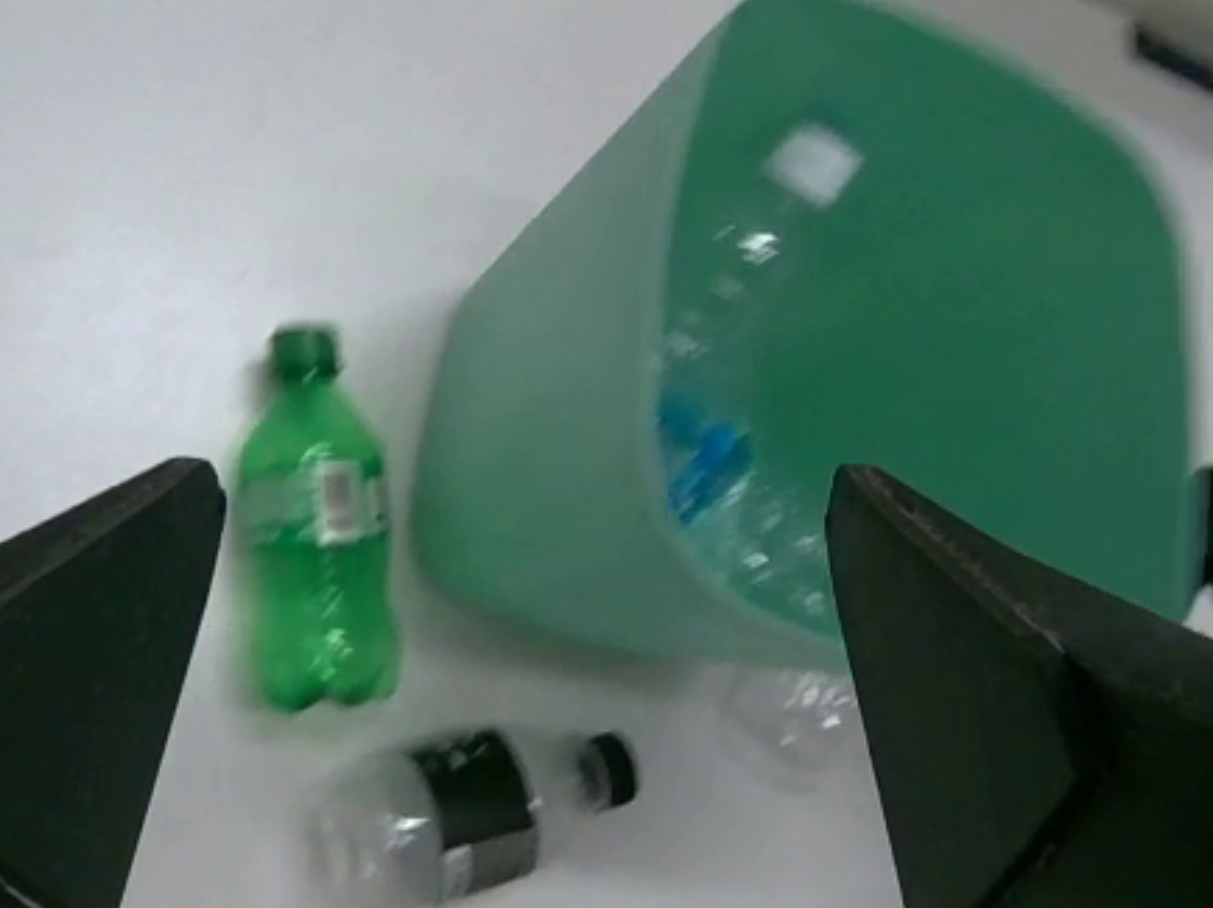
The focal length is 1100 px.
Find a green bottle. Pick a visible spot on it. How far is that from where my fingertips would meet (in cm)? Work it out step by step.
Where the fingertips would meet: pixel (517, 486), depth ≈ 14.9 cm
Green bottle: pixel (314, 521), depth ≈ 43.2 cm
Forward = object depth − fingertip depth = 43.2 − 14.9 = 28.3 cm
Right of the fingertips ≈ -9.0 cm
Down from the fingertips ≈ 4.6 cm
Straight-line distance = √(forward² + right² + down²) = √(28.3² + (-9.0)² + 4.6²) = 30.1 cm
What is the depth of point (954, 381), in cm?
45.9
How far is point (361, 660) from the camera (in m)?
0.439
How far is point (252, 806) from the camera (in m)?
0.455
